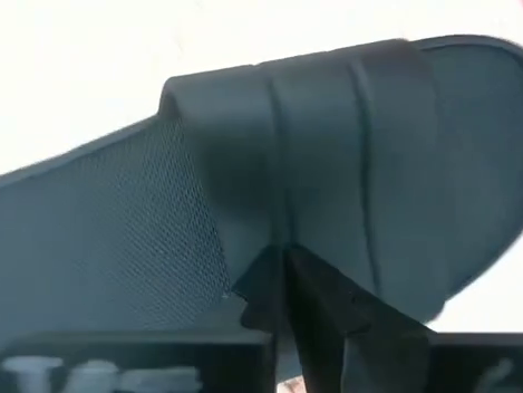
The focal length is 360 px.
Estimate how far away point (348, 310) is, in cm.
6.5
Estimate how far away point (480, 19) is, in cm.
14.6
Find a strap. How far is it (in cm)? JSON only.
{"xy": [311, 126], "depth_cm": 12.2}
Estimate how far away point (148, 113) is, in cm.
13.5
